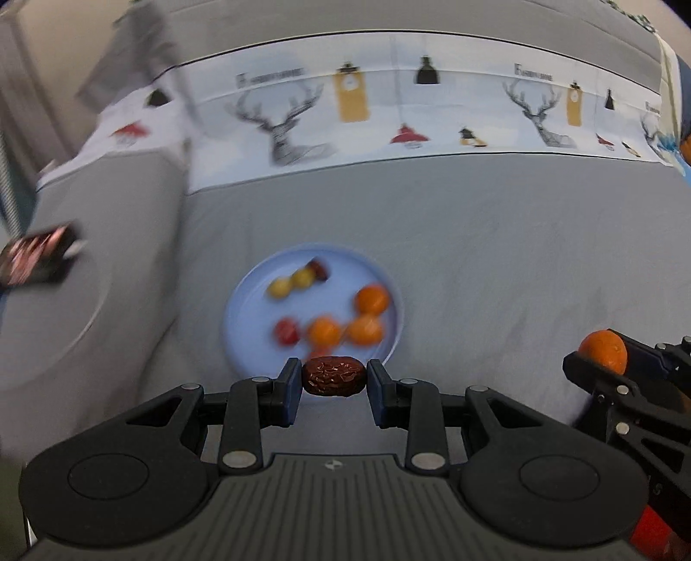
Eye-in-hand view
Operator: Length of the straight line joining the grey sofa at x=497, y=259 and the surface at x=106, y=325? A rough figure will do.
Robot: ~48 cm.
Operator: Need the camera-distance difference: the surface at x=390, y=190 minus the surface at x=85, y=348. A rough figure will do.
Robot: ~28 cm.
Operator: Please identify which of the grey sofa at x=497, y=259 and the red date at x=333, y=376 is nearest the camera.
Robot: The red date.
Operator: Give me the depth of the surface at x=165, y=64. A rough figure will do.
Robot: ~46 cm.
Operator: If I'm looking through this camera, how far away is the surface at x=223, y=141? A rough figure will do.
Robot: ~58 cm.
